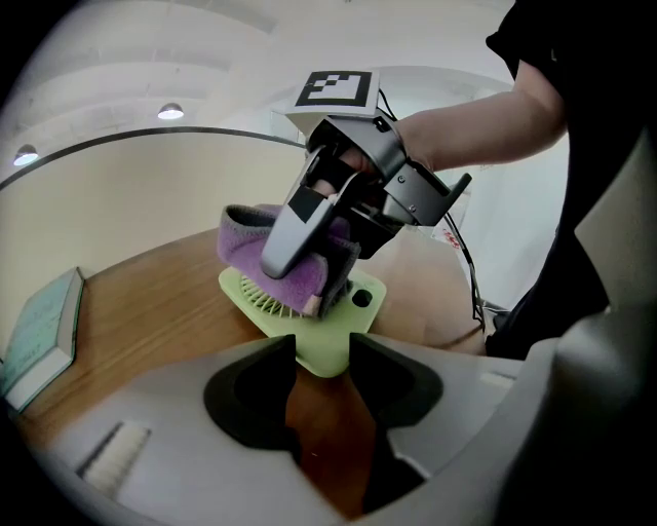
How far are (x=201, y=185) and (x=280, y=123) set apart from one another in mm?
4004

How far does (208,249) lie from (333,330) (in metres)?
0.31

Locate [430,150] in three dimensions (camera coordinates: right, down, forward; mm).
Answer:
(101, -108, 115)

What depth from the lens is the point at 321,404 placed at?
9.6 centimetres

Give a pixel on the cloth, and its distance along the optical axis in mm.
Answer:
(246, 237), 126 mm

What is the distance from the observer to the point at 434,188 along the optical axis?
0.11 meters

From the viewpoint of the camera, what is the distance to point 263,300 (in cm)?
12.4

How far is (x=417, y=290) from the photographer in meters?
0.23

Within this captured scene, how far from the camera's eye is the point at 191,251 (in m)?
0.26

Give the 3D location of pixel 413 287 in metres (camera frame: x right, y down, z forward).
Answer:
(0.145, 0.044, 0.237)

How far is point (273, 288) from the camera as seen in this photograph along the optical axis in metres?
0.14

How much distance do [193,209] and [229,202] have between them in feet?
0.34

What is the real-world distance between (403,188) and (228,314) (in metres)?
0.22

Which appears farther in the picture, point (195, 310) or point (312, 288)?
point (195, 310)

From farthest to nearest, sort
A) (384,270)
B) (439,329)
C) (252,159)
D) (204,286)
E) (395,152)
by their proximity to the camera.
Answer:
1. (252,159)
2. (384,270)
3. (204,286)
4. (439,329)
5. (395,152)

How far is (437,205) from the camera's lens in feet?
0.36

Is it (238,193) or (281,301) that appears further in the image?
(238,193)

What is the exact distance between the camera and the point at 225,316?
0.15m
